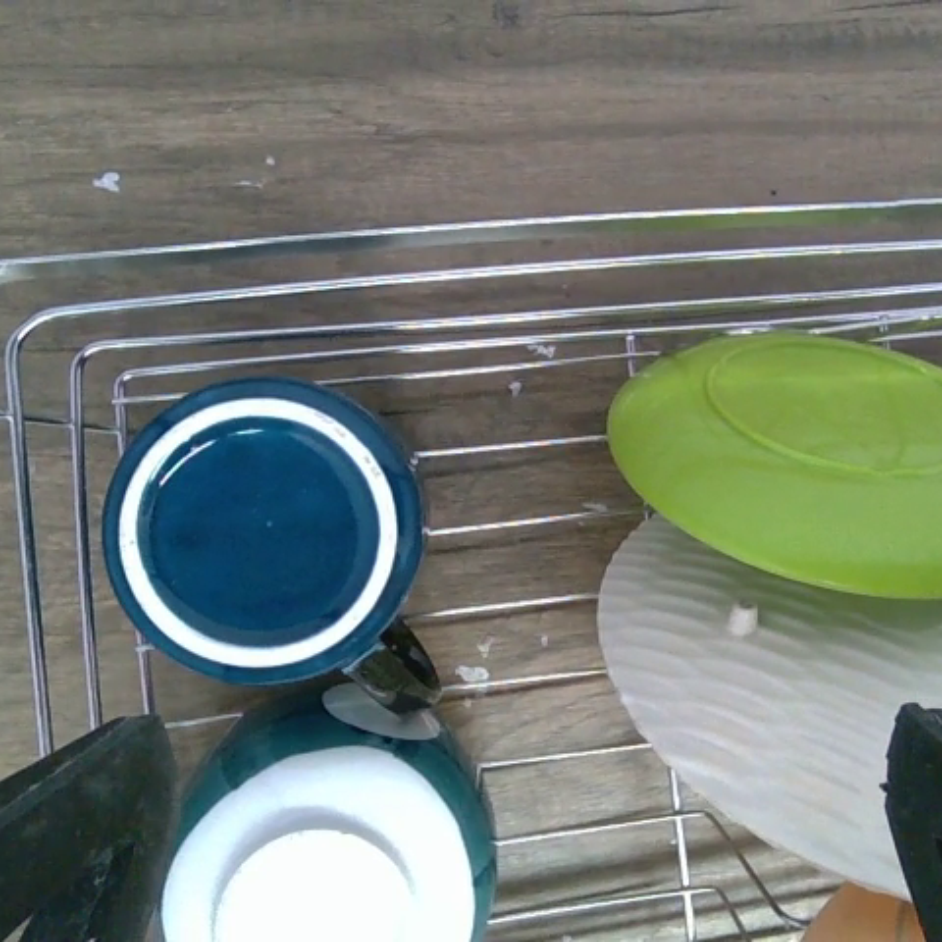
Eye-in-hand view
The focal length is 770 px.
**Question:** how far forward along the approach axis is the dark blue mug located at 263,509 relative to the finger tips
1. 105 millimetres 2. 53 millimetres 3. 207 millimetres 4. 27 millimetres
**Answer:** 1

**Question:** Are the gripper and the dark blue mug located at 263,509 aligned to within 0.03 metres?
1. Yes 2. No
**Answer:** 2

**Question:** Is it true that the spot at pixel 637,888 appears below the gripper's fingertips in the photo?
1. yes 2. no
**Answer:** 1

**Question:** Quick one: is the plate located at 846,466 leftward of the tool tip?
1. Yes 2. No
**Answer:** 2

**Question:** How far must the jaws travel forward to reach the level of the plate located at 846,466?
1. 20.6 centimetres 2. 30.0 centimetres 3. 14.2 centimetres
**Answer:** 3

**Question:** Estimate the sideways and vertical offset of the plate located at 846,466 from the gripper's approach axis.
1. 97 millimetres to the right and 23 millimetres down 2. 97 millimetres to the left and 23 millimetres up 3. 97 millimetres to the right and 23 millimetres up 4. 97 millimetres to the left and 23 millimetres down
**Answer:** 1

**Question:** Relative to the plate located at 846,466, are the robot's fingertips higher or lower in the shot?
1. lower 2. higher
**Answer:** 1

